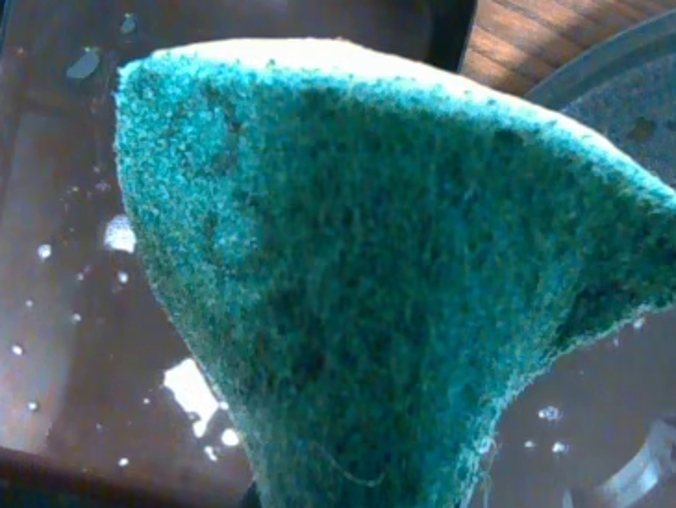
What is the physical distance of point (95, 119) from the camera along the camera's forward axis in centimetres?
24.4

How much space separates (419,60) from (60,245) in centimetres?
16.7

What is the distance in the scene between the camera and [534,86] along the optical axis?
9.53 inches

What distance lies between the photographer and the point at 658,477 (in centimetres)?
27.6

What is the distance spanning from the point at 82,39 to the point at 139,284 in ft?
0.332

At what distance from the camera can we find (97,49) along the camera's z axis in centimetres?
24.0

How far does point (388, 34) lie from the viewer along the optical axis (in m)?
0.242

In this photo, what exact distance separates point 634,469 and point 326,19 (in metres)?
0.243

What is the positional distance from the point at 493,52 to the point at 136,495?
24.7 cm

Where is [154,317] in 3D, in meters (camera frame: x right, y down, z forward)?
(-0.078, 0.027, 0.258)

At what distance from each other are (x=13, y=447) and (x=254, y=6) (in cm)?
21.5

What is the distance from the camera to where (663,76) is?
246mm

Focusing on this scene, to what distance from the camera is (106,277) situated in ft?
0.833

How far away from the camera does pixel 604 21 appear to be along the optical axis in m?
0.246

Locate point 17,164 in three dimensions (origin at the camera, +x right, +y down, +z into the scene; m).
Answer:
(-0.131, -0.037, 0.246)

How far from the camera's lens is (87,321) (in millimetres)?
257

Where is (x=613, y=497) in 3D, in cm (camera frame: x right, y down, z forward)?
(12.8, 11.3, 27.7)

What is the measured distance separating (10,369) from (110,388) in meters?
0.043
